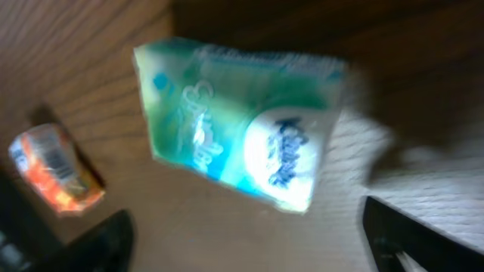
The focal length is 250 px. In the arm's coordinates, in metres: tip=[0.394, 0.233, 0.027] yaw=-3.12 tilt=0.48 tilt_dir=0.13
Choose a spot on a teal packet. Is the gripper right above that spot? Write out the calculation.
Teal packet: at (240, 106)
Where the gripper would land: (273, 174)
Error right in the image ≈ -0.001 m
Error up in the image ≈ 0.048 m
Image right, in the arm's axes = (cos(yaw), sin(yaw)) = (cos(-3.12), sin(-3.12)) = (-1.000, -0.022)
Image up, in the arm's axes = (-sin(yaw), cos(yaw)) = (0.022, -1.000)
Move = error right × image right + error up × image up = -0.001 × (-1.000, -0.022) + 0.048 × (0.022, -1.000) = (0.002, -0.048) m
New position = tip + move = (0.394, 0.233) + (0.002, -0.048) = (0.396, 0.185) m
Distance to move = √(0.002² + (-0.048)²) = 0.048 m
Lined up (within 0.02 m)? 0.048 ≥ 0.02, so no
